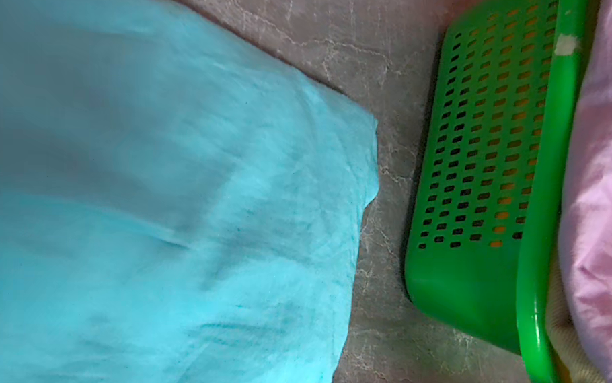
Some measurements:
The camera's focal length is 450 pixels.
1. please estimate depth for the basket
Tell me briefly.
Maybe 0.266 metres.
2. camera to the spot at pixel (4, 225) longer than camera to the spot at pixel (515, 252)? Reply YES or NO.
NO.
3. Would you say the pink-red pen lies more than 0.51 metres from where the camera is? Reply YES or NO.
This photo doesn't show any pink-red pen.
